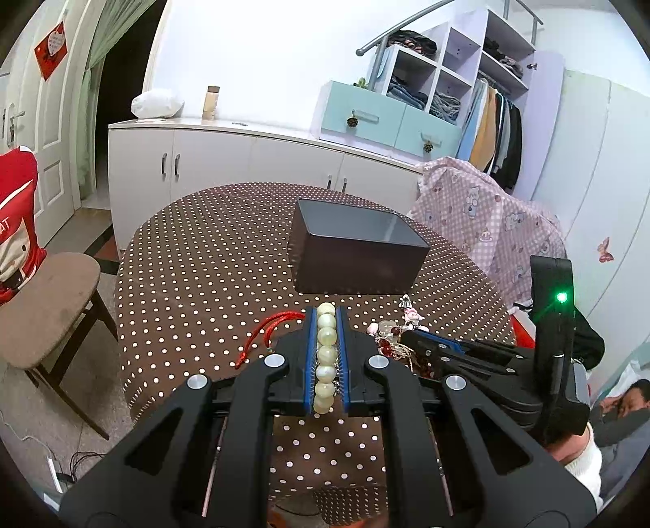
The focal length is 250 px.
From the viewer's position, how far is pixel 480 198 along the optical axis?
82.5 centimetres

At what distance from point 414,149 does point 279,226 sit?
3.386 feet

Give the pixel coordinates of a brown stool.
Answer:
[44, 308]

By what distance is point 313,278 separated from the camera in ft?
0.80

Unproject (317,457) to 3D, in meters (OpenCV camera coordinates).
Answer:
(-0.006, 0.126, 0.114)

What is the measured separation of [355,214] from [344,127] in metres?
0.91

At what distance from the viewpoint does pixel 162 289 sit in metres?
0.20

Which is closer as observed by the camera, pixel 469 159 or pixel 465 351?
pixel 465 351

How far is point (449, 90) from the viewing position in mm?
1122

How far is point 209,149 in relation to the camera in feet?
2.96

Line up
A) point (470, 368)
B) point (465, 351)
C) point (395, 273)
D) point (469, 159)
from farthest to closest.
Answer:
point (469, 159) > point (395, 273) > point (465, 351) > point (470, 368)

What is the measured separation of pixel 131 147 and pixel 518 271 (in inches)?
71.40

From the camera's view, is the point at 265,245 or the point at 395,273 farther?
the point at 265,245

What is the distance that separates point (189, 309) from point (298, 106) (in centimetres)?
138.1

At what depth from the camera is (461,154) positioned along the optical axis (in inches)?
43.92

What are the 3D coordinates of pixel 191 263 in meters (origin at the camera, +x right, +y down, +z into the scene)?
(-0.144, 0.013, 0.240)

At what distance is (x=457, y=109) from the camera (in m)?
1.08

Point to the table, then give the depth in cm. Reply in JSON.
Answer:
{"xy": [195, 260], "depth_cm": 24.6}

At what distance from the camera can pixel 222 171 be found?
37.86 inches

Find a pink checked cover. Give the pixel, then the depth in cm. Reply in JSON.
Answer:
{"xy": [483, 227], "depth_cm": 79.7}
